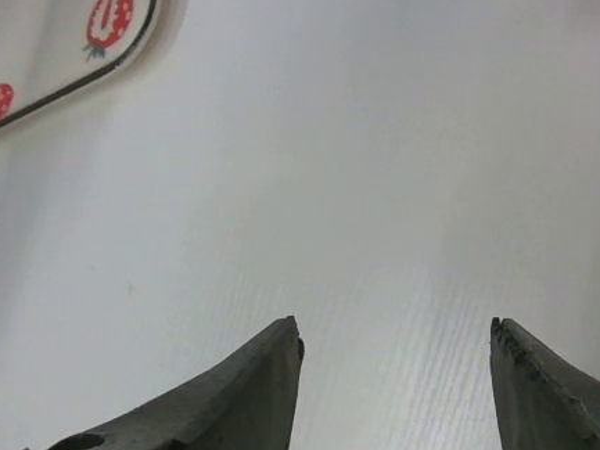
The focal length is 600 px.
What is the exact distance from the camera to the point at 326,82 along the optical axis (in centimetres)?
32.4

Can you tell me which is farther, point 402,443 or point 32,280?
point 32,280

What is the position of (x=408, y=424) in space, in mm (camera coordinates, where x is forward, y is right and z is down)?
(252, 47, 87)

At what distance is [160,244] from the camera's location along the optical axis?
368 mm

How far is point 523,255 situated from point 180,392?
18.1 centimetres

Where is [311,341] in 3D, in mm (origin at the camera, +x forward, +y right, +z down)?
(292, 6, 57)

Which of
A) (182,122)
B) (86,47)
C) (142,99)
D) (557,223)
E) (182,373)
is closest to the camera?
(557,223)

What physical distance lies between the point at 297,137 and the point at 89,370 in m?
0.190

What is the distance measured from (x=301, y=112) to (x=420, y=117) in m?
0.072

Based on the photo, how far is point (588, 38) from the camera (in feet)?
0.806

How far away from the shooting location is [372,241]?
0.934 feet

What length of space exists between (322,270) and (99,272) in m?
0.166

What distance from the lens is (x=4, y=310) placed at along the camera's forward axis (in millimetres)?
442

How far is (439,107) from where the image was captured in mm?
280

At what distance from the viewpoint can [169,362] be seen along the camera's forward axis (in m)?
0.343

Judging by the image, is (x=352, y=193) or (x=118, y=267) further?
(x=118, y=267)

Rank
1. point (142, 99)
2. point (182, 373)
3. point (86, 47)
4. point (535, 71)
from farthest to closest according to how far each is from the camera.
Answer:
point (86, 47), point (142, 99), point (182, 373), point (535, 71)

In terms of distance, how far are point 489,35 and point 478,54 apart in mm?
10

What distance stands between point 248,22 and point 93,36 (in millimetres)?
139

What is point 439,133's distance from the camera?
0.277 metres

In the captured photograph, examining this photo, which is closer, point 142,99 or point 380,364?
point 380,364

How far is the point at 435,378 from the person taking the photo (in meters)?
0.249

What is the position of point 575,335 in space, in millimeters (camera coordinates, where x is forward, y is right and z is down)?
(219, 108, 43)
